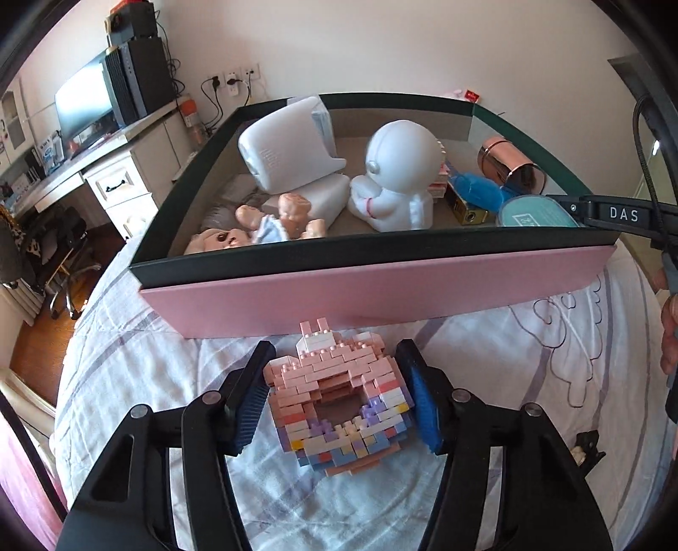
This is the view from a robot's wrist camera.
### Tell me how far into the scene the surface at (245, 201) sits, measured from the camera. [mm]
approx. 158 millimeters

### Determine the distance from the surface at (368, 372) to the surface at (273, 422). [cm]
approx. 4.8 centimeters

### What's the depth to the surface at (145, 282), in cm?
approx. 9.1 centimeters

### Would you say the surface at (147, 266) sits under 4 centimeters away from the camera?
no

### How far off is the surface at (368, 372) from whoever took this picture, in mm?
approx. 93 millimeters

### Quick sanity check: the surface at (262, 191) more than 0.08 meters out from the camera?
yes

